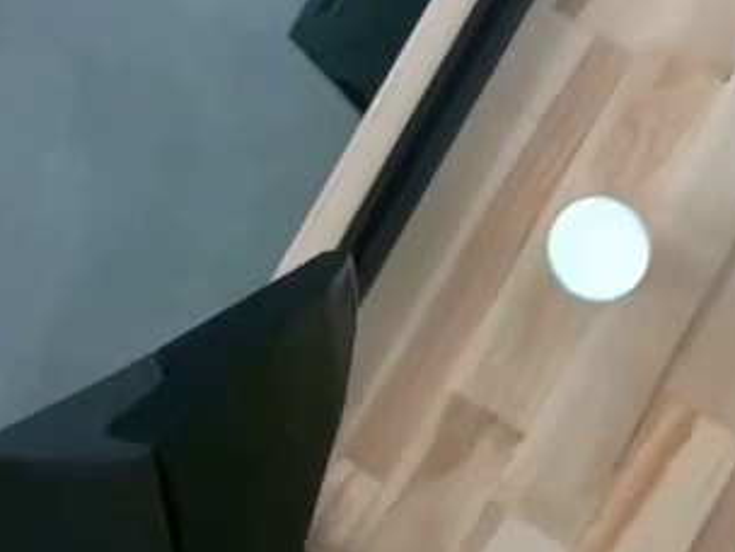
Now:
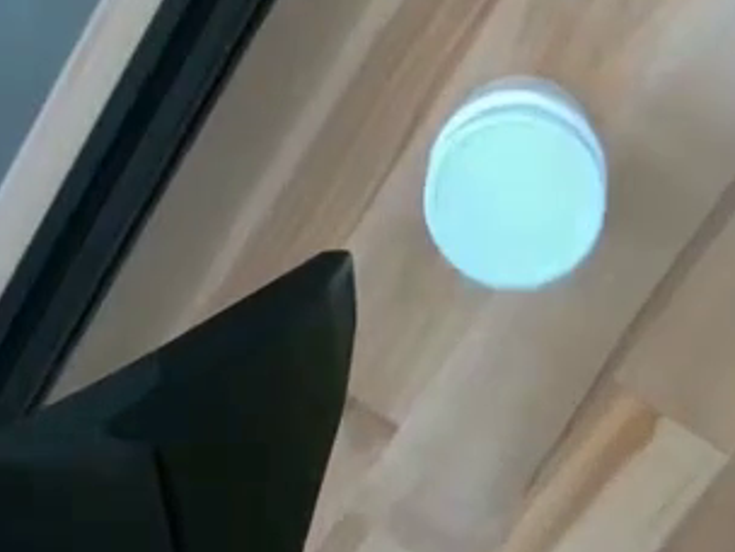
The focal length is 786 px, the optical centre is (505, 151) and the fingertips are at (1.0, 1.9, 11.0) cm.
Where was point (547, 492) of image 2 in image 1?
[626, 477]
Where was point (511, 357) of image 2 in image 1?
[597, 378]
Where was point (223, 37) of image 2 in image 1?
[421, 175]
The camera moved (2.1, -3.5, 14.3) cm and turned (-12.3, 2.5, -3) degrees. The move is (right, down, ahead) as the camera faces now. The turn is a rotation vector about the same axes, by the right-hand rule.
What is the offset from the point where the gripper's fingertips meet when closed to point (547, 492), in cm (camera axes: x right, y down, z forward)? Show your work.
In image 1: (626, 477)
Lens distortion: small
With the camera's turn undone = (626, 477) rotated by (12.3, -2.5, 3) degrees = (573, 296)
Parallax in y = 296 − 492 = -196 px
Pixels from centre = 296 − 151 = 145 px
Depth = (focal length × move down − pixels from centre × move ahead) / parallax = (786 × (-3.5) − 145 × 14.3) / (-196) = (-2751 − 2073.5) / (-196) = -4824.5 / (-196) = 24.6 cm
Right of the camera = (x − centre x) × depth / focal length = (547 − 505) × 24.6 / 786 = 1.3 cm
Down from the camera = (y − centre y) × depth / focal length = (492 − 151) × 24.6 / 786 = 10.7 cm
Offset = (right, down, depth) − fingertips = (1.3, 10.7, 24.6) − (1.0, 1.9, 11.0) = (0.3, 8.8, 13.6) cm
Between the fingers? no
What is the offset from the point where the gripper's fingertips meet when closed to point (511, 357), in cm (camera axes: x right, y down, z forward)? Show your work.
In image 1: (597, 378)
Lens distortion: small
With the camera's turn undone = (597, 378) rotated by (12.3, -2.5, 3) degrees = (552, 206)
Parallax in y = 206 − 357 = -151 px
Pixels from centre = 206 − 151 = 55 px
Depth = (focal length × move down − pixels from centre × move ahead) / parallax = (786 × (-3.5) − 55 × 14.3) / (-151) = (-2751 − 786.5) / (-151) = -3537.5 / (-151) = 23.4 cm
Right of the camera = (x − centre x) × depth / focal length = (511 − 505) × 23.4 / 786 = 0.2 cm
Down from the camera = (y − centre y) × depth / focal length = (357 − 151) × 23.4 / 786 = 6.1 cm
Offset = (right, down, depth) − fingertips = (0.2, 6.1, 23.4) − (1.0, 1.9, 11.0) = (-0.8, 4.2, 12.4) cm
Between the fingers? no
